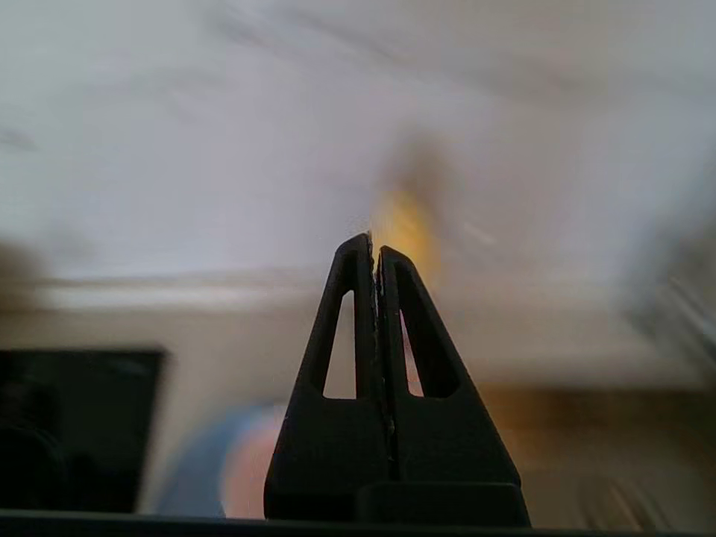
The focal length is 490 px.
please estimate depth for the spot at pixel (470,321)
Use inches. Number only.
22
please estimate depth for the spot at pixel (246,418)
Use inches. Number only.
18
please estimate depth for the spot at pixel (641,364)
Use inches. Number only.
21
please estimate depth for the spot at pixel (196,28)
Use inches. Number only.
12
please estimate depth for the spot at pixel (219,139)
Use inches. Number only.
15
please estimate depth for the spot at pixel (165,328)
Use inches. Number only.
21
